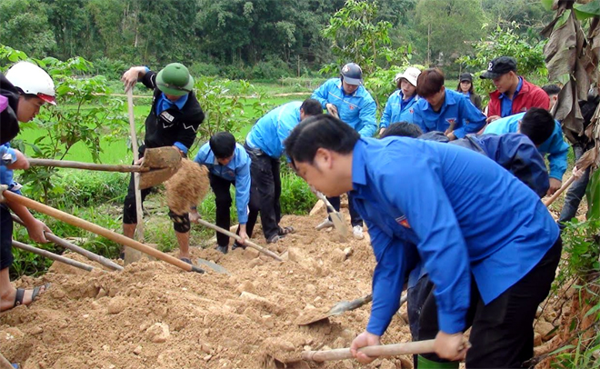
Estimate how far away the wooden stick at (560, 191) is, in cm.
450.2
